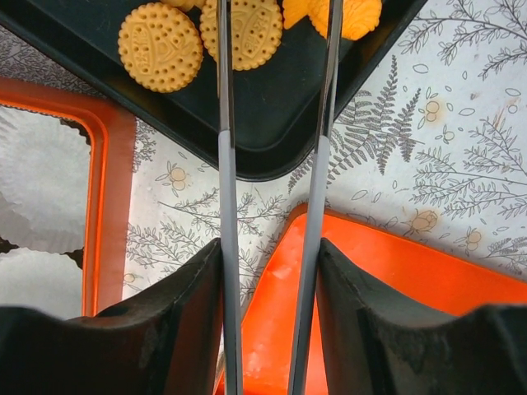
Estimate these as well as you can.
Which way should the wrist camera pan, right or left, to push the black tray at (x=69, y=28) out of the image soonest?
[A] right
[B] left
[A]
Looking at this photo directly, which side of the picture is the black tray at (x=69, y=28) on, right or left?
[A] right
[B] left
[B]
